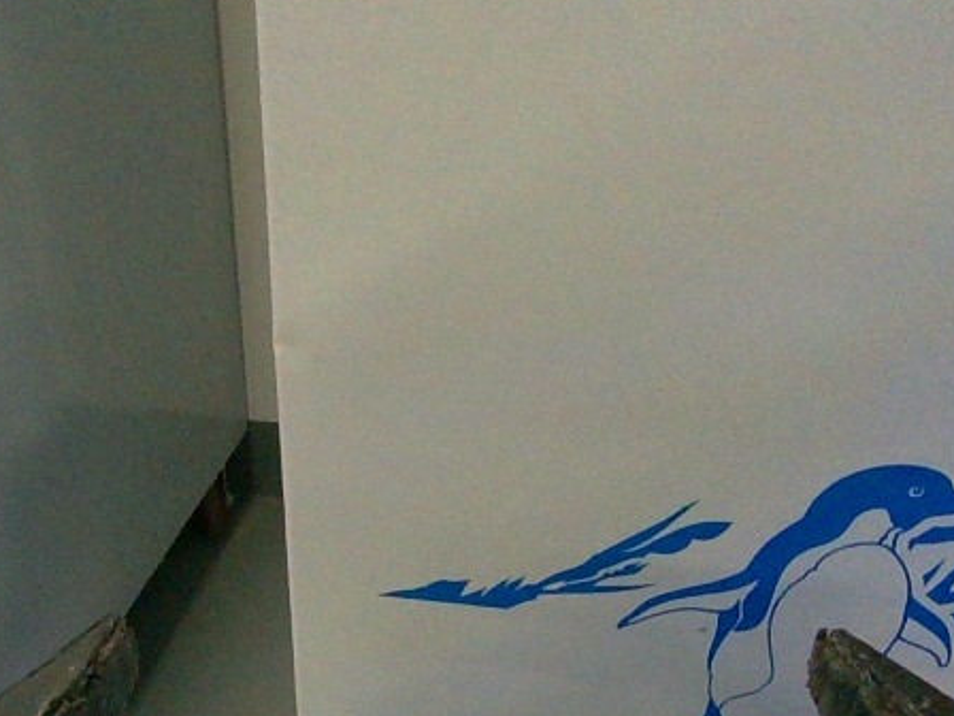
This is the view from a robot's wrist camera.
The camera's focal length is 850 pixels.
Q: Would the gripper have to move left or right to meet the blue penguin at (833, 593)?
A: right
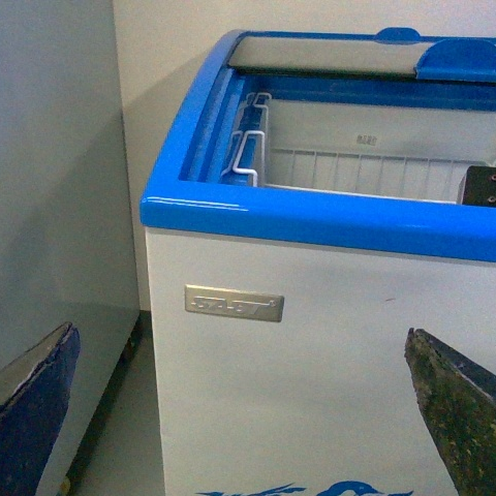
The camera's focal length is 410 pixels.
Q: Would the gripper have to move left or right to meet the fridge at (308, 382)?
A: right
